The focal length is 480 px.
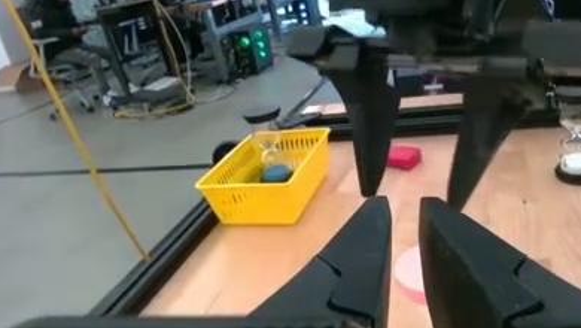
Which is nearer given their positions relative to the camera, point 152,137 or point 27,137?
point 152,137

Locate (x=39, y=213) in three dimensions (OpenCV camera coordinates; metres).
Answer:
(-1.359, 0.266, 2.872)

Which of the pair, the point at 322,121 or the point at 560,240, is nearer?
the point at 560,240

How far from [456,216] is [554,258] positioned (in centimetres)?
35.0

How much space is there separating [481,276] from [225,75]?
4.67 metres

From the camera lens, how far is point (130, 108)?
4.35m

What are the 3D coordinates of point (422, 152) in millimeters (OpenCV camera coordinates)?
(173, -14, 617)

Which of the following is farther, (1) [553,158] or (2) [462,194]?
(1) [553,158]

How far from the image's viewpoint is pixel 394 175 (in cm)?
57.9

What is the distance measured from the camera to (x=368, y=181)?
0.27 meters

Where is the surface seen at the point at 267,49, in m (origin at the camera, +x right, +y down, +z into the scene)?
(-0.217, -1.131, 4.792)

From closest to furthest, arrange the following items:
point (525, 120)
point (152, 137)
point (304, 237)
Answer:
point (304, 237) → point (525, 120) → point (152, 137)

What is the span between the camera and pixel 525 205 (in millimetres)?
455

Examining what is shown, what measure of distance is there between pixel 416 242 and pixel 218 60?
4.24 m

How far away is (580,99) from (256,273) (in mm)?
353

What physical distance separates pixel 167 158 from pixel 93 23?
1741 mm

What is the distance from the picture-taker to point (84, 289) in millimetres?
2061

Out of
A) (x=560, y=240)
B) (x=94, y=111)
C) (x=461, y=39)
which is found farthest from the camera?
(x=94, y=111)

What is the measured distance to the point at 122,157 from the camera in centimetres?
343.6

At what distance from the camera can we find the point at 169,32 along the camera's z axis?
176.87 inches

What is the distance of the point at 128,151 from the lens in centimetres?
351.2

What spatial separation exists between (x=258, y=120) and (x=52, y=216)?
252.9 centimetres

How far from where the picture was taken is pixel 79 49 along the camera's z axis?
14.562ft
